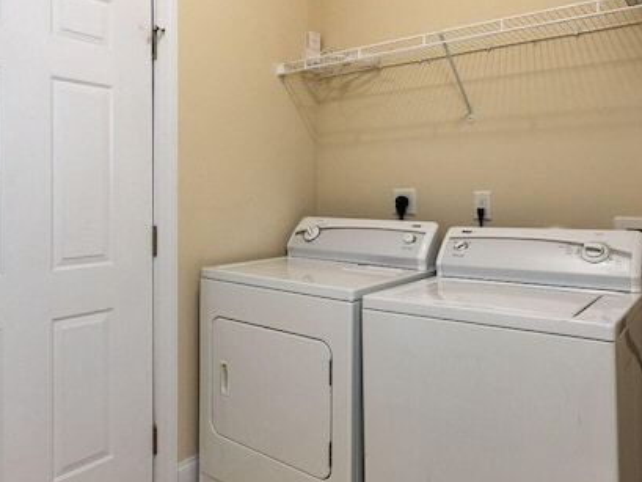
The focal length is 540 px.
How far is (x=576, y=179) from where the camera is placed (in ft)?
6.39

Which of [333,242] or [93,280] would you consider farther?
[333,242]

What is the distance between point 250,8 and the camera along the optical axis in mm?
2305

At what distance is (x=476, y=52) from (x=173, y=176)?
4.21 ft

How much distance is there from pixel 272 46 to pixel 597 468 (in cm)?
201

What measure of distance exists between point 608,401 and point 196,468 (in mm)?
1585

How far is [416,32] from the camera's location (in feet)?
7.55

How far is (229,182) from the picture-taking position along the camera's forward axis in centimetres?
226

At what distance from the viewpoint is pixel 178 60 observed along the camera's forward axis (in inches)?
79.5

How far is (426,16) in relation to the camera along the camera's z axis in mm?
2269

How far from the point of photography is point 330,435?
67.0 inches

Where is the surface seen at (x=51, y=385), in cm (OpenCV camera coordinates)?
(-85, 45, 174)

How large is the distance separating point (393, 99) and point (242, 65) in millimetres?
680

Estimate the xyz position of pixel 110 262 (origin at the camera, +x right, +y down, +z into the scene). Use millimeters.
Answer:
(-720, 73, 1869)

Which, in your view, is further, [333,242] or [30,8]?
[333,242]

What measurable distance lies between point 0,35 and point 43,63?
133 mm

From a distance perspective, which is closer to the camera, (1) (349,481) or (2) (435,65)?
(1) (349,481)

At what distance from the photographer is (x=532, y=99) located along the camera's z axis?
2026 millimetres

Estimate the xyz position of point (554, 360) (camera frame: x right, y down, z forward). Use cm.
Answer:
(54, 27, 127)

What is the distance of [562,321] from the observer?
1.26 meters

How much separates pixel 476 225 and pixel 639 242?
0.64 metres
